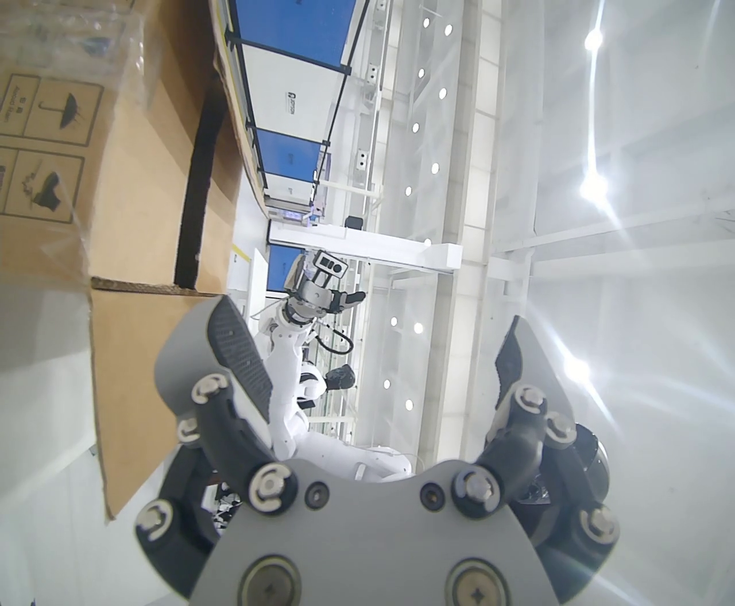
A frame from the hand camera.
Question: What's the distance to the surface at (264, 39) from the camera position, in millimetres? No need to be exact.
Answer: 2312

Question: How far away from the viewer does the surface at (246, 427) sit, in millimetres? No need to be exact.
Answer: 74

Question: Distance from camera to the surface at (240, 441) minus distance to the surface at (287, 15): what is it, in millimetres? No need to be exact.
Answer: -1992

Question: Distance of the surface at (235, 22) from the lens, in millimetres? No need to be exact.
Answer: 2152

